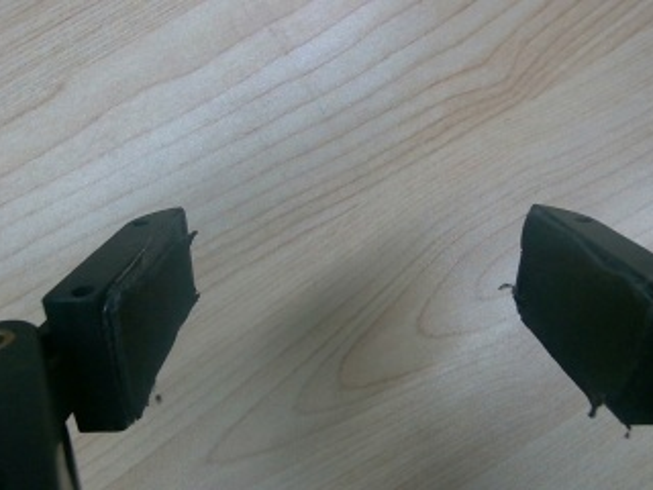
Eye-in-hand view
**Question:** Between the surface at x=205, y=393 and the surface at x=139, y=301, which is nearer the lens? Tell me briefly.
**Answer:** Going with the surface at x=139, y=301.

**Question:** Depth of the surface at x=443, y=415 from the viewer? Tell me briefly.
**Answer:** Depth: 5.4 in.

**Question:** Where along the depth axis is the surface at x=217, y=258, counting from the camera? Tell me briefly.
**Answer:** 5.5 in or so.

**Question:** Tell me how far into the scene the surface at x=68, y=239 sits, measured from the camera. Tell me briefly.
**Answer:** Close to 5.6 in.

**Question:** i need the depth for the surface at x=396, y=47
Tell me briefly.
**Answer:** Maybe 5.8 in.

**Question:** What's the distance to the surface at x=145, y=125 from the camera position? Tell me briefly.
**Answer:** Maybe 5.7 in.

